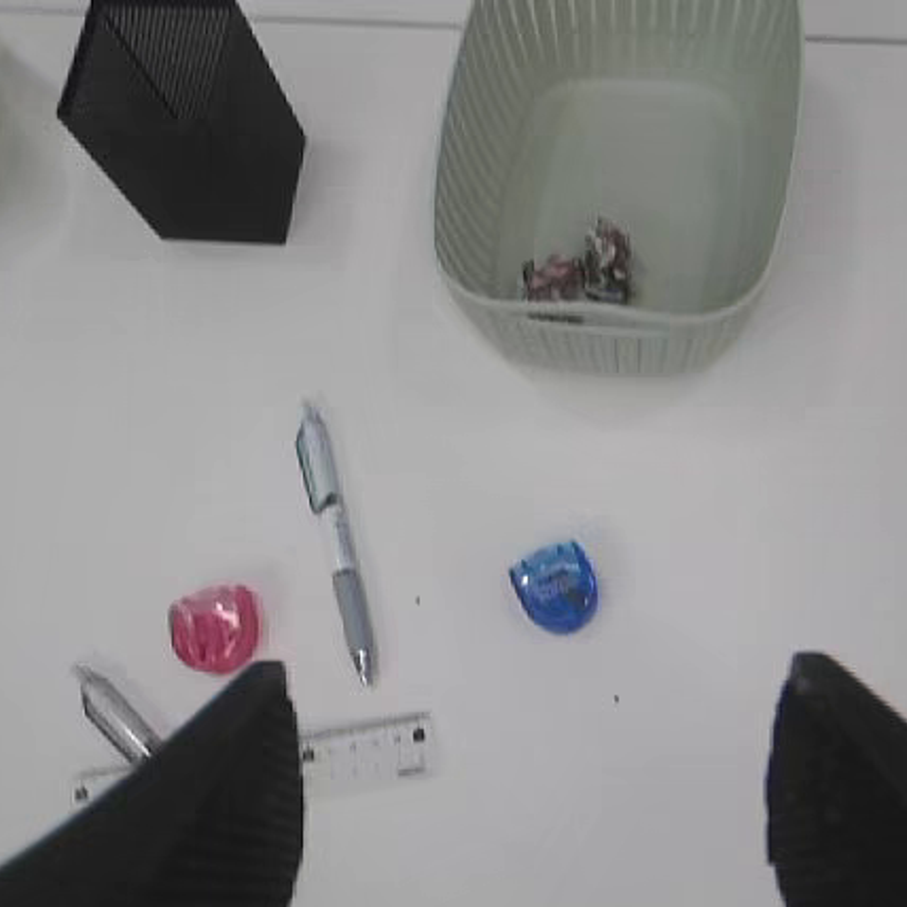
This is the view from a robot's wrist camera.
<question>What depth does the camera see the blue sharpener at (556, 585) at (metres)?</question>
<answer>0.472</answer>
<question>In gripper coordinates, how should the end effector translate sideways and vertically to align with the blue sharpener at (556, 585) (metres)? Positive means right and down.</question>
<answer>[0.018, 0.171]</answer>
